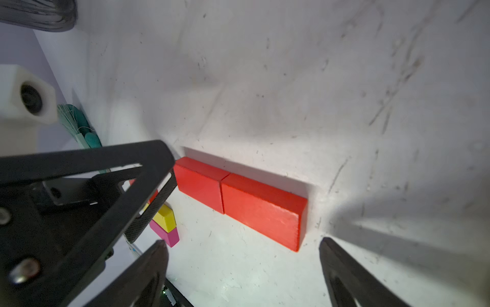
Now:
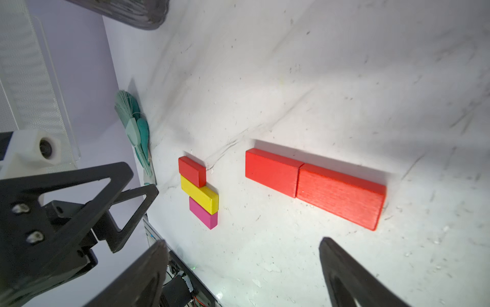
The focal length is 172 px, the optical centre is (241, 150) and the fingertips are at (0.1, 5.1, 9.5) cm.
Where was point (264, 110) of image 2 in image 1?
[187, 117]
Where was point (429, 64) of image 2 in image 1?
[332, 42]
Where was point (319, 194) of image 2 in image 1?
[242, 210]
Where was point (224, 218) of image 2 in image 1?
[183, 234]
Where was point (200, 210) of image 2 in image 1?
[158, 228]
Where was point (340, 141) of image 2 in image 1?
[262, 148]
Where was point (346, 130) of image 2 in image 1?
[266, 135]
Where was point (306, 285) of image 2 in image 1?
[264, 302]
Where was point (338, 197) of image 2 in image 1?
[260, 214]
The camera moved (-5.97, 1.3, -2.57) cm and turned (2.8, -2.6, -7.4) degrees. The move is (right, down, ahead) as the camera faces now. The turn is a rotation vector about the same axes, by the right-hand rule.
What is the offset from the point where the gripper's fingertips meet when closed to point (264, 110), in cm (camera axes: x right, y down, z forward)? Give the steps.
Same point in image 1: (187, 117)
Lens distortion: small
With the camera's turn undone = (187, 117) rotated by (-2.8, 2.6, 7.4) degrees = (200, 120)
Parallax in x = 200 - 264 = -64 px
Pixels from centre = 200 - 241 = -41 px
Depth = (focal length · move right - pixels from centre · move ahead) / parallax = (172 · (-5.97) - (-41) · (-2.57)) / (-64) = (-1026.84 - 105.37) / (-64) = -1132.21 / (-64) = 17.7 cm
Right of the camera ≈ 2.3 cm
Down from the camera ≈ -3.8 cm
Offset = (right, down, depth) - fingertips = (2.3, -3.8, 17.7) - (0.1, 5.1, 9.5) = (2.2, -8.9, 8.2) cm
If I closed now, would that point be between the fingertips? no
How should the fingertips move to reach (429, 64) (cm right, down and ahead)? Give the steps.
Same point in image 1: (332, 42)
Lens distortion: small
With the camera's turn undone = (332, 42) rotated by (-2.8, 2.6, 7.4) degrees = (352, 64)
Parallax in x = 352 - 429 = -77 px
Pixels from centre = 352 - 241 = 111 px
Depth = (focal length · move right - pixels from centre · move ahead) / parallax = (172 · (-5.97) - 111 · (-2.57)) / (-77) = (-1026.84 - (-285.27)) / (-77) = -741.57 / (-77) = 9.6 cm
Right of the camera ≈ 10.5 cm
Down from the camera ≈ -4.5 cm
Offset = (right, down, depth) - fingertips = (10.5, -4.5, 9.6) - (0.1, 5.1, 9.5) = (10.4, -9.6, 0.1) cm
If I closed now, would that point be between the fingertips? no
